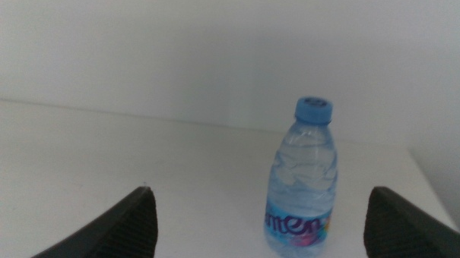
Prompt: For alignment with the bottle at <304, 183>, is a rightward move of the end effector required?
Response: yep

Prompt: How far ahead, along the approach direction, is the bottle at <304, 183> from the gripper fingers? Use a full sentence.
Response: For the fingertips to be even with the bottle at <304, 183>, the arm must advance 172 mm.

